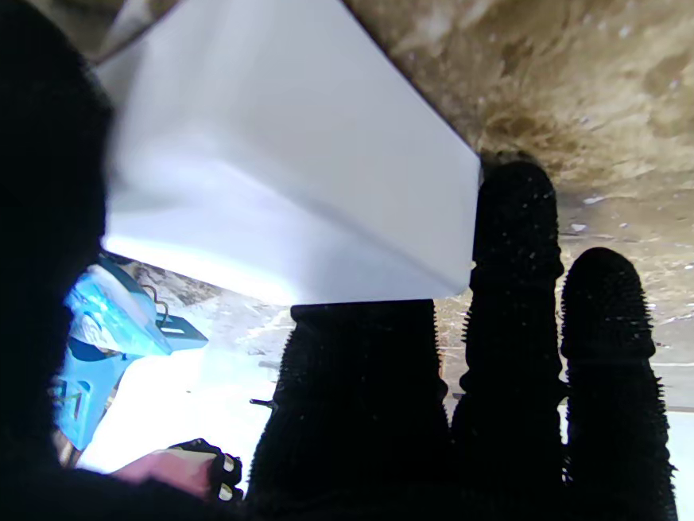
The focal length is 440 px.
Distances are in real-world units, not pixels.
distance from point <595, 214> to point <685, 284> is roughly 2.4 inches
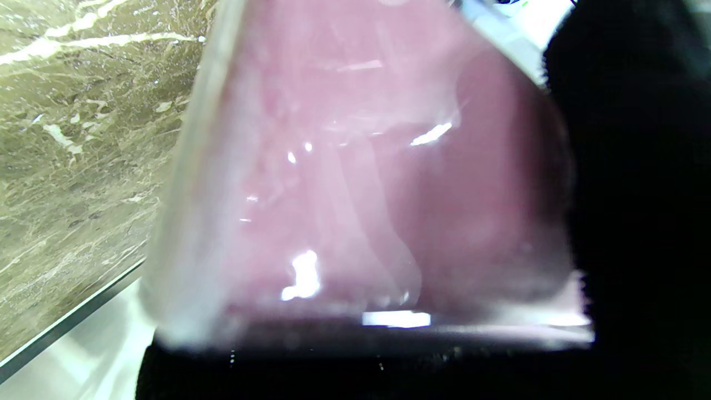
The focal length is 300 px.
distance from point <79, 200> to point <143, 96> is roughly 4.6 inches
